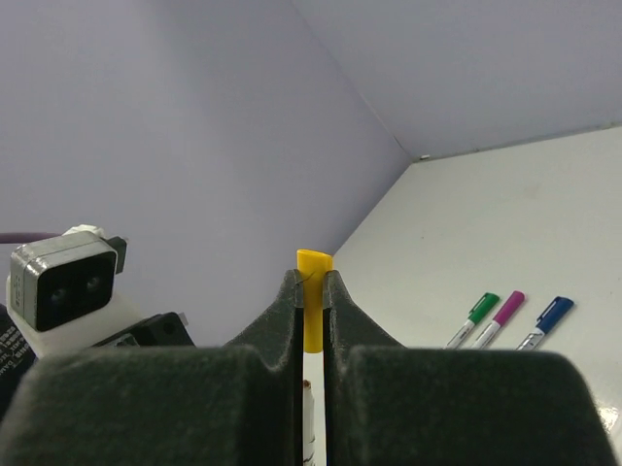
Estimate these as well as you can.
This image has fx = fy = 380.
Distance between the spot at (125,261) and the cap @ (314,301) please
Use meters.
0.68
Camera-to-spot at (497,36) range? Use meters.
0.56
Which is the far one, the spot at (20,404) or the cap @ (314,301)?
cap @ (314,301)
